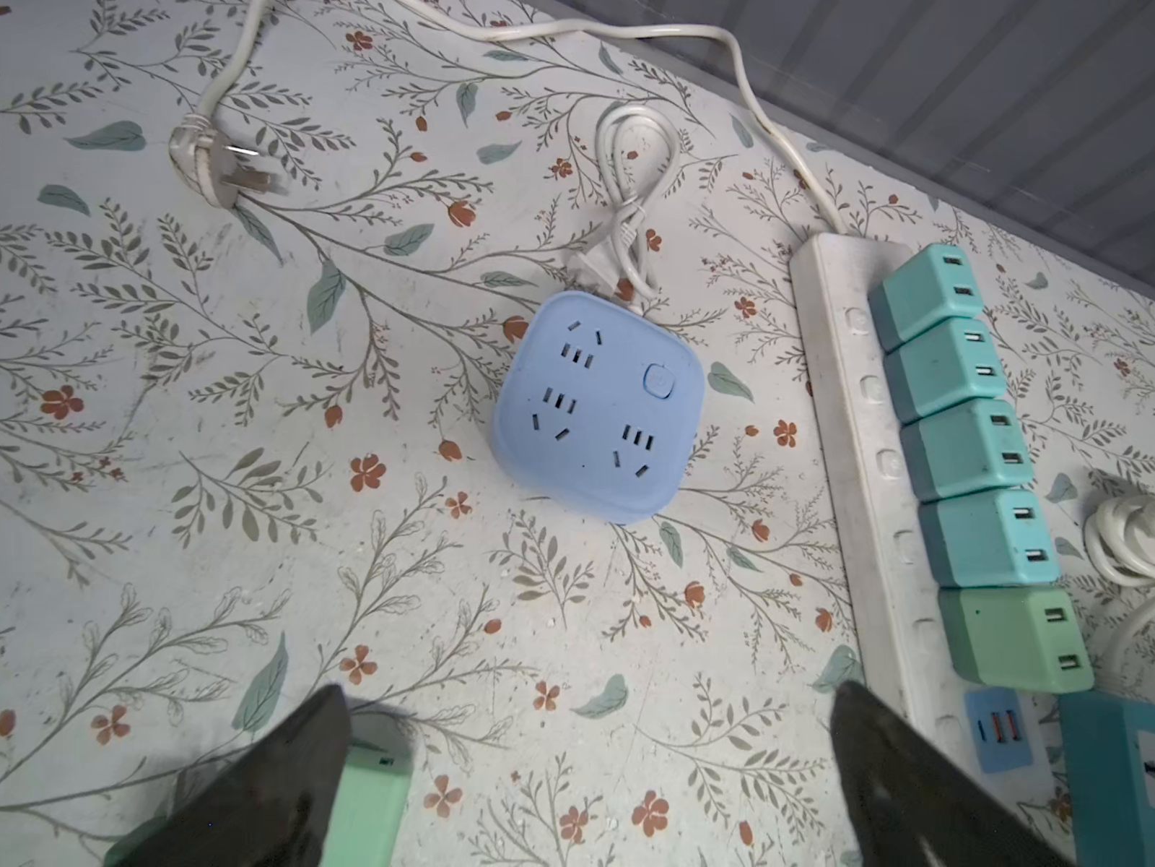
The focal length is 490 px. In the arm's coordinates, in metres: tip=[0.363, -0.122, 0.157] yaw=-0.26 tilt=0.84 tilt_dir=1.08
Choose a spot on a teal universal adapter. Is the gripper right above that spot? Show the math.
Teal universal adapter: at (1141, 788)
Where the gripper would land: (510, 661)
Gap right in the image ≈ 0.327 m
Gap up in the image ≈ -0.064 m
Image right, in the arm's axes = (cos(yaw), sin(yaw)) = (cos(-0.26), sin(-0.26)) = (0.966, -0.257)
Image up, in the arm's axes = (-sin(yaw), cos(yaw)) = (0.257, 0.966)
Move = gap right × image right + gap up × image up = 0.327 × (0.966, -0.257) + (-0.064) × (0.257, 0.966) = (0.299, -0.146) m
Goal = tip + move = (0.363, -0.122) + (0.299, -0.146) = (0.662, -0.268) m
Distance to move = √(0.299² + (-0.146)²) = 0.333 m
Lined up (within 0.02 m)? 0.333 ≥ 0.02, so no
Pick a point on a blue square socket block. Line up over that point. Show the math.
Blue square socket block: at (600, 405)
Where the gripper would land: (510, 661)
Gap right in the image ≈ 0.035 m
Gap up in the image ≈ 0.109 m
Image right, in the arm's axes = (cos(yaw), sin(yaw)) = (cos(-0.26), sin(-0.26)) = (0.966, -0.257)
Image up, in the arm's axes = (-sin(yaw), cos(yaw)) = (0.257, 0.966)
Move = gap right × image right + gap up × image up = 0.035 × (0.966, -0.257) + 0.109 × (0.257, 0.966) = (0.062, 0.096) m
Goal = tip + move = (0.363, -0.122) + (0.062, 0.096) = (0.425, -0.026) m
Distance to move = √(0.062² + 0.096²) = 0.114 m
Lined up to begin with (within 0.02 m)? 0.114 ≥ 0.02, so no
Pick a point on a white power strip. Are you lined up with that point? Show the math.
White power strip: at (863, 450)
Where the gripper would land: (510, 661)
Gap right in the image ≈ 0.189 m
Gap up in the image ≈ 0.098 m
Image right, in the arm's axes = (cos(yaw), sin(yaw)) = (cos(-0.26), sin(-0.26)) = (0.966, -0.257)
Image up, in the arm's axes = (-sin(yaw), cos(yaw)) = (0.257, 0.966)
Move = gap right × image right + gap up × image up = 0.189 × (0.966, -0.257) + 0.098 × (0.257, 0.966) = (0.208, 0.046) m
Goal = tip + move = (0.363, -0.122) + (0.208, 0.046) = (0.571, -0.076) m
Distance to move = √(0.208² + 0.046²) = 0.213 m
Lined up (within 0.02 m)? 0.213 ≥ 0.02, so no
